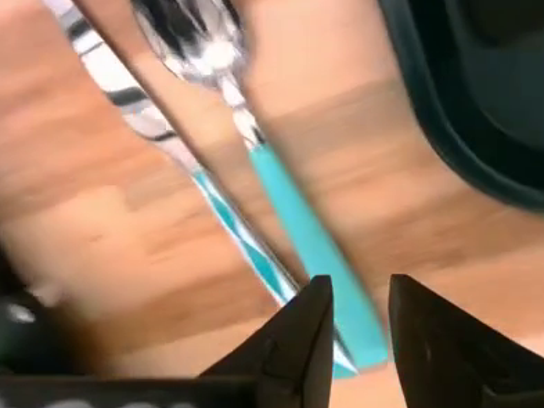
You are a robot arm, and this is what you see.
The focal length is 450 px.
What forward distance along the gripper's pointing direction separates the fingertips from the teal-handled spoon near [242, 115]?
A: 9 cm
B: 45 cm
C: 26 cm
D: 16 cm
A
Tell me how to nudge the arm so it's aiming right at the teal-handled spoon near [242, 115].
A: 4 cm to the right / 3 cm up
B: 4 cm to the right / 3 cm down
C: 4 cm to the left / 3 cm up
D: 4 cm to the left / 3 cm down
C
